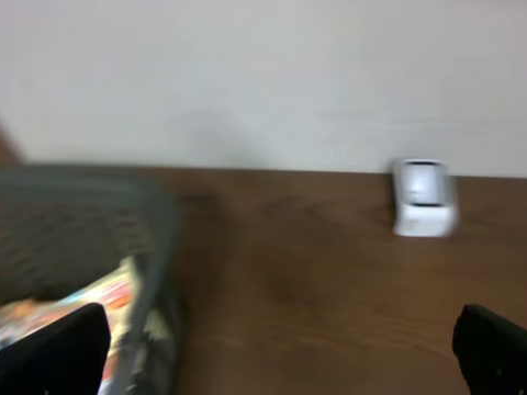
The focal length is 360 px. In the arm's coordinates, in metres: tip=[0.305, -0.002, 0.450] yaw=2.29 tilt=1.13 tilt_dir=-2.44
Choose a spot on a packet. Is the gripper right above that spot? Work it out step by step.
Packet: pixel (115, 292)
Spot straight below the gripper: below the image
Error right in the image: about -0.202 m
Error up in the image: about 0.157 m
Image right, in the arm's axes = (cos(yaw), sin(yaw)) = (cos(2.29), sin(2.29)) = (-0.659, 0.752)
Image up, in the arm's axes = (-sin(yaw), cos(yaw)) = (-0.752, -0.659)
Move = error right * image right + error up * image up = -0.202 * (-0.659, 0.752) + 0.157 * (-0.752, -0.659) = (0.015, -0.255) m
Goal = tip + move = (0.305, -0.002) + (0.015, -0.255) = (0.320, -0.257) m
Distance to move = sqrt(0.015^2 + (-0.255)^2) = 0.255 m
Lined up (within 0.02 m)? 0.255 >= 0.02, so no
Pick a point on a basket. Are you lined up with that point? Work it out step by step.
Basket: pixel (69, 184)
Spot straight below the gripper: below the image
Error right in the image: about -0.220 m
Error up in the image: about 0.214 m
Image right, in the arm's axes = (cos(yaw), sin(yaw)) = (cos(2.29), sin(2.29)) = (-0.659, 0.752)
Image up, in the arm's axes = (-sin(yaw), cos(yaw)) = (-0.752, -0.659)
Move = error right * image right + error up * image up = -0.220 * (-0.659, 0.752) + 0.214 * (-0.752, -0.659) = (-0.016, -0.306) m
Goal = tip + move = (0.305, -0.002) + (-0.016, -0.306) = (0.289, -0.308) m
Distance to move = sqrt((-0.016)^2 + (-0.306)^2) = 0.306 m
Lined up (within 0.02 m)? 0.306 >= 0.02, so no
